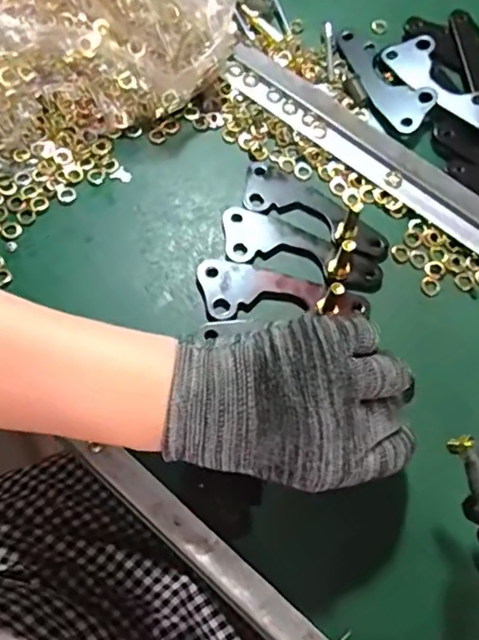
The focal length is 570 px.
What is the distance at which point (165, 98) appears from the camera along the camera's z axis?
1.358 ft

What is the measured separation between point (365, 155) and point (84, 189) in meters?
0.202

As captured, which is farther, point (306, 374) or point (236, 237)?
point (236, 237)

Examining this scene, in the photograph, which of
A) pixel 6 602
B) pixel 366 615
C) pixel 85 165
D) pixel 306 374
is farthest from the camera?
pixel 85 165

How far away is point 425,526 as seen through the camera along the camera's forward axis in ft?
1.034

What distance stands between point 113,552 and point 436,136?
0.397m

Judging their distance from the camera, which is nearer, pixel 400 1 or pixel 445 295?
pixel 445 295

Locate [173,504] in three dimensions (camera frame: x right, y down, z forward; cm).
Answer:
(-3.6, 10.1, 31.0)

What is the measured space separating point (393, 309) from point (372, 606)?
0.179 m

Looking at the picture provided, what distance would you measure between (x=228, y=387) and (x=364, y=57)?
319 millimetres

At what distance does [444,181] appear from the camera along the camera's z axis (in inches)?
16.13

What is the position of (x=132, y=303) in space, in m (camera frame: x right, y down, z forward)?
(-0.068, -0.011, 0.362)

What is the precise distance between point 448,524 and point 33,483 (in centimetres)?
33.0

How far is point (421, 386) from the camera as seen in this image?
35.4 centimetres

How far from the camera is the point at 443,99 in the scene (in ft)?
1.401

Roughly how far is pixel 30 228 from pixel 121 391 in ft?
0.538

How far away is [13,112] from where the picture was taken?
39.8cm

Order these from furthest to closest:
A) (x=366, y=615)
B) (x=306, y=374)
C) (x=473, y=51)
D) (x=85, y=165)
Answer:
(x=473, y=51) → (x=85, y=165) → (x=366, y=615) → (x=306, y=374)

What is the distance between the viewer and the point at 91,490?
0.477m

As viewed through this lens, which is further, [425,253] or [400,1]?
[400,1]

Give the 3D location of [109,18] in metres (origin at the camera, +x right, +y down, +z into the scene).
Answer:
(-0.094, -0.217, 0.418)

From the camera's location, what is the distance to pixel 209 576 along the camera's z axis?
0.300m

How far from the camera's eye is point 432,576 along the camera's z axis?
11.92 inches
